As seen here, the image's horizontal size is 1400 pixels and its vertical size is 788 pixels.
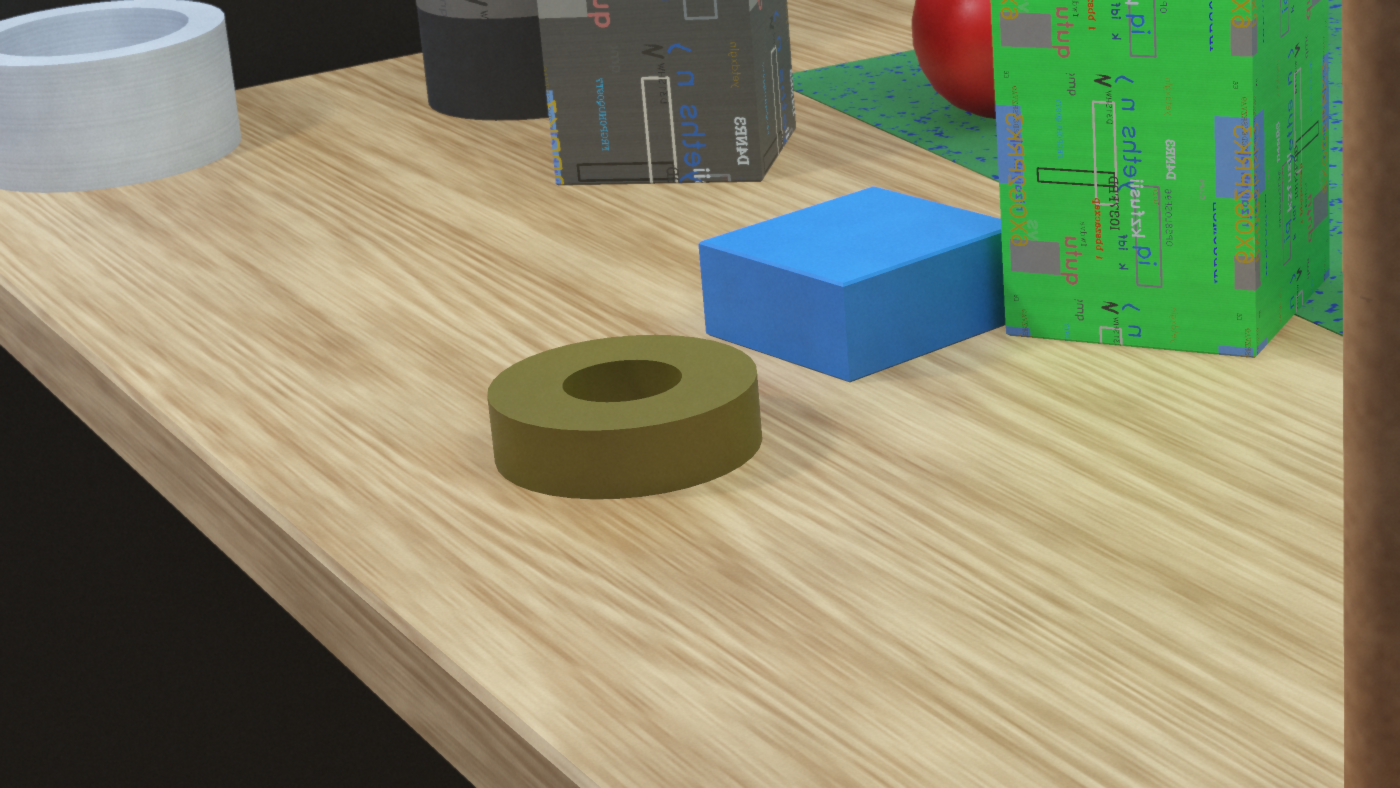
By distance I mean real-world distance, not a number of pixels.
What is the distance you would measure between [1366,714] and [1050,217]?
35.6 centimetres

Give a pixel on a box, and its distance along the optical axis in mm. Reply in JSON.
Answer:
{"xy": [855, 282], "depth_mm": 792}

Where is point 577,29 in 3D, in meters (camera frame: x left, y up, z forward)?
(0.042, 0.125, 0.987)

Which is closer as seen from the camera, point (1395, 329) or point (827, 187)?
point (1395, 329)

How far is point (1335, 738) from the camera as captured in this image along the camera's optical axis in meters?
0.584

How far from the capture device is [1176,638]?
63.3 centimetres

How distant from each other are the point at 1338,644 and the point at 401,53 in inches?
31.52

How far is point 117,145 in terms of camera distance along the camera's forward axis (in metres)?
1.051

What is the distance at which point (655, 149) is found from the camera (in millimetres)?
997

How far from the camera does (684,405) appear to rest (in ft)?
2.429

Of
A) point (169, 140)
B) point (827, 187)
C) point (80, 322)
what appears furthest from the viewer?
point (169, 140)

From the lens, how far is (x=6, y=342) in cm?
97.3

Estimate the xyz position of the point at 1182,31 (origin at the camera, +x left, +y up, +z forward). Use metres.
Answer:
(-0.129, 0.097, 0.767)

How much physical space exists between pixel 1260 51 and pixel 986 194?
0.659 feet

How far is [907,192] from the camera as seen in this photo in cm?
96.8

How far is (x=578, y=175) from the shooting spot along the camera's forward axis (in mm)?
1007

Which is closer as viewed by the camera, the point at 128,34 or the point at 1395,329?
the point at 1395,329

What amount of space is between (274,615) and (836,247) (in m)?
0.639
